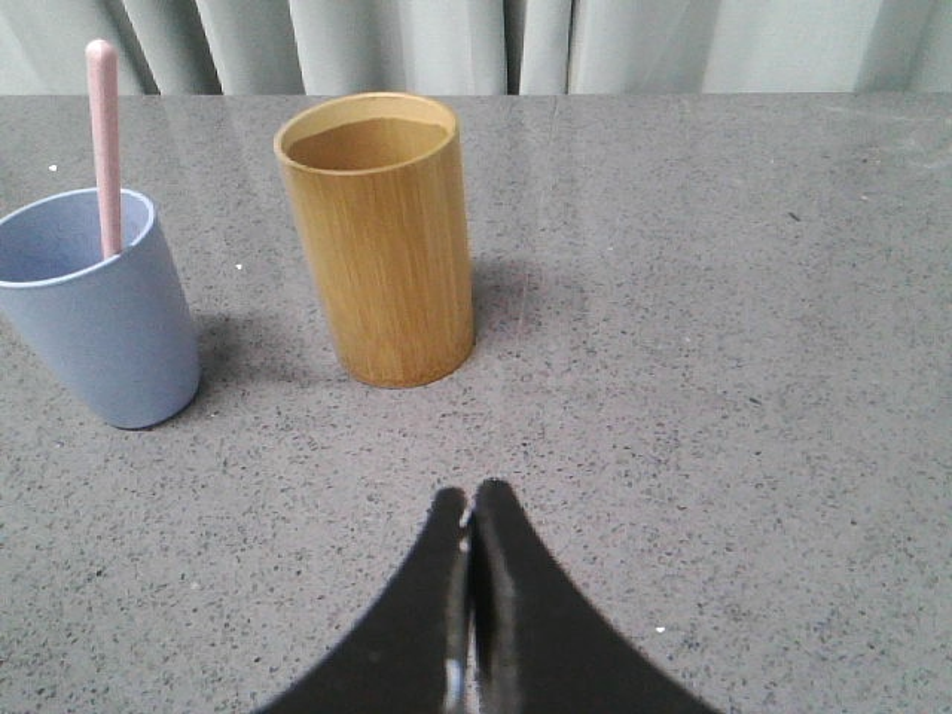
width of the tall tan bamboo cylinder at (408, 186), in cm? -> about 7.5 centimeters
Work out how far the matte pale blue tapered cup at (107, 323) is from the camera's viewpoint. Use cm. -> about 32.1 centimeters
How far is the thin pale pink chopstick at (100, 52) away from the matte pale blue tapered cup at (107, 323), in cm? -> about 13.2 centimeters
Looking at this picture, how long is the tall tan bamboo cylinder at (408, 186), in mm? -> about 146 millimeters
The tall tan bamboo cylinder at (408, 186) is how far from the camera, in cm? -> about 30.7 centimeters
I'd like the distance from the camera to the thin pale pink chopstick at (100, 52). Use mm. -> about 226 millimeters
